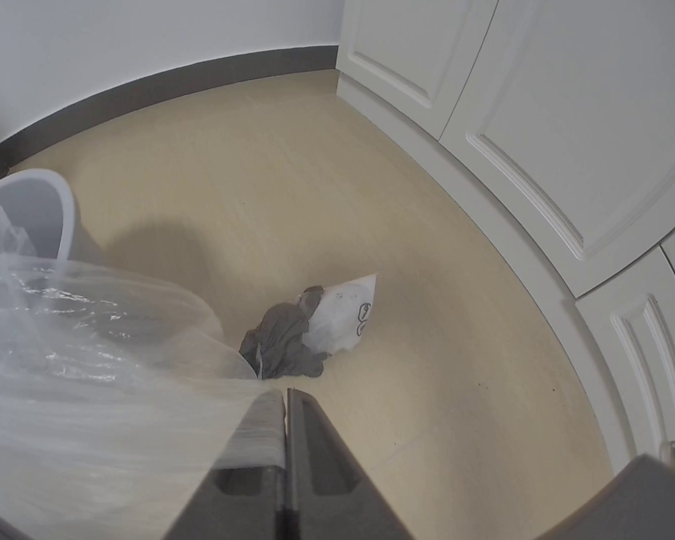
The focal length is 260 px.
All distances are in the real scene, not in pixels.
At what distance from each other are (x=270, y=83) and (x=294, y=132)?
31.3 centimetres

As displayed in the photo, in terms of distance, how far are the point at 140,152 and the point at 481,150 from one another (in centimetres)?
72.5

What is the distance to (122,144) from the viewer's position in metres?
0.457

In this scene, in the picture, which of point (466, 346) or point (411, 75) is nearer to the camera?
point (466, 346)

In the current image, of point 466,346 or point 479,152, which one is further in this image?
point 479,152

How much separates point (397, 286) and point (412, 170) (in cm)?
30.7

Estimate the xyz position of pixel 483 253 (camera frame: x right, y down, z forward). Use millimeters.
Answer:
(290, -31, 493)

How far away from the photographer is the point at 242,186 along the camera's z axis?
0.452 meters

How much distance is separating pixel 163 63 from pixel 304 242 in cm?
68.0

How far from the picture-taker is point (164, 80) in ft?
1.722

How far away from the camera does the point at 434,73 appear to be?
42.5cm

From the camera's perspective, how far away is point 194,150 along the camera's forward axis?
483 millimetres

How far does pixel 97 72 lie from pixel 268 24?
1.701 ft

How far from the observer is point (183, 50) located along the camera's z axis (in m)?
0.492

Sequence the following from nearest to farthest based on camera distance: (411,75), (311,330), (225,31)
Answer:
1. (311,330)
2. (411,75)
3. (225,31)

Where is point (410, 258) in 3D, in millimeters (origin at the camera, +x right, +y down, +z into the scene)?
(126, -19, 447)

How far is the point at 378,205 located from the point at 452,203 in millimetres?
181

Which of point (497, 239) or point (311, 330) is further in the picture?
point (497, 239)

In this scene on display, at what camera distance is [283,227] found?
424mm

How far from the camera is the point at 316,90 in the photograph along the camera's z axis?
2.324 ft

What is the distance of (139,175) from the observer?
41.9cm

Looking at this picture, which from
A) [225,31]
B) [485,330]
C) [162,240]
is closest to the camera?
[162,240]

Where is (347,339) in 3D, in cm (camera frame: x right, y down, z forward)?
(1.4, 8.5, 31.3)
